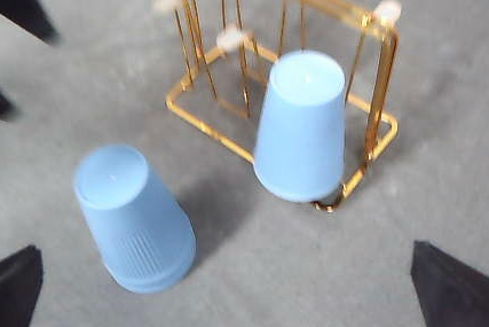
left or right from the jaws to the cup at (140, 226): left
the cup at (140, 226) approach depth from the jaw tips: 23.4 centimetres
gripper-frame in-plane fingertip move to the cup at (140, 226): 6.6 centimetres left, 13.2 centimetres down
